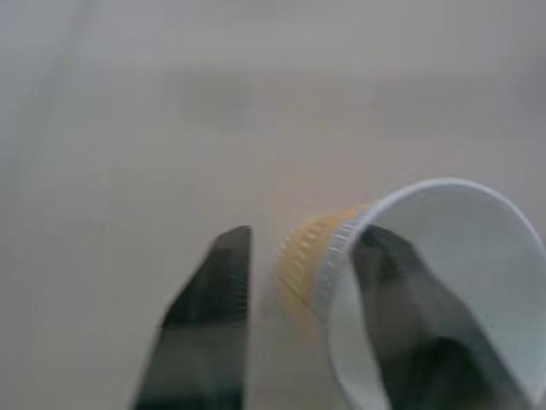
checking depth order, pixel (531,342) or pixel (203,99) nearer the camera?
Pixel (531,342) is in front.
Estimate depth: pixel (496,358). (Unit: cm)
Maybe 6.2 cm.
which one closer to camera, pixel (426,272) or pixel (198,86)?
Going with pixel (426,272).
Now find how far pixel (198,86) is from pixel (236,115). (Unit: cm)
About 2.0 cm.
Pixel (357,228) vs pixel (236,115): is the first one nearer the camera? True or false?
true
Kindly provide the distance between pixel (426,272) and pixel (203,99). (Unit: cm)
Around 10.9 cm.
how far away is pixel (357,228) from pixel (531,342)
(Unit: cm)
It's about 5.7 cm.
